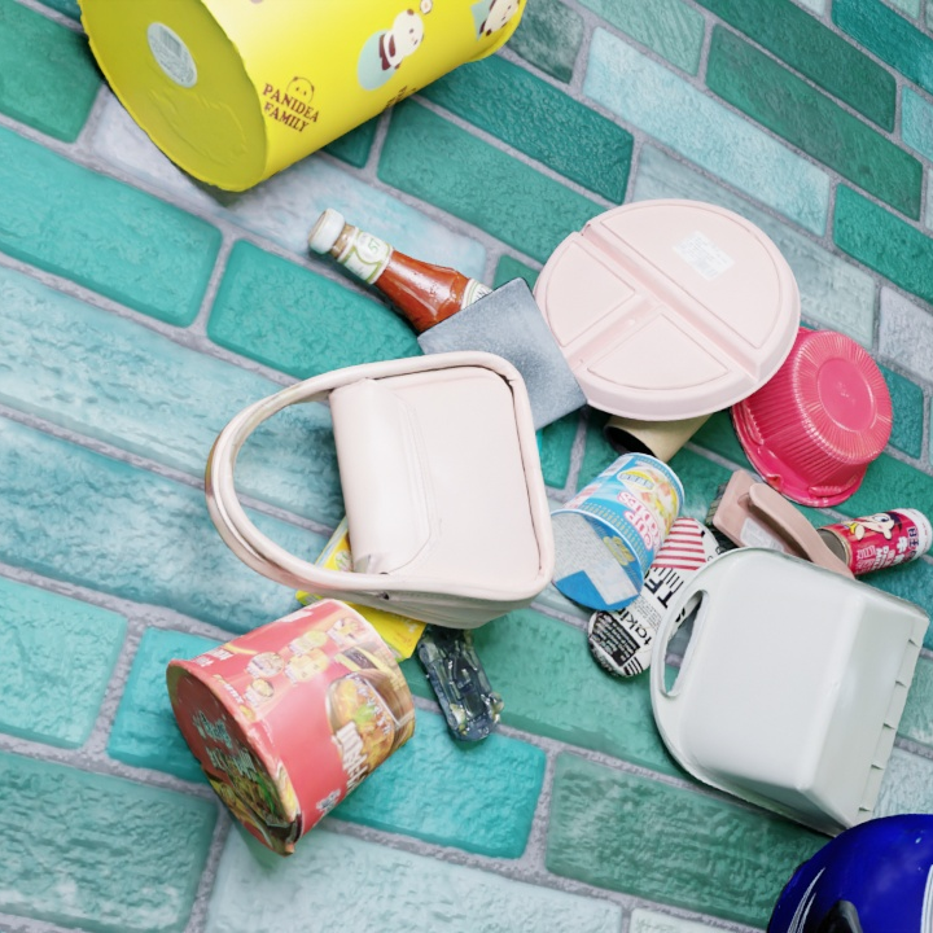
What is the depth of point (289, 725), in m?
0.698
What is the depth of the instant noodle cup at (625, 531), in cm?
96.8
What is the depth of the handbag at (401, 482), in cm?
82.1
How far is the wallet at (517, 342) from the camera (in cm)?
93.9
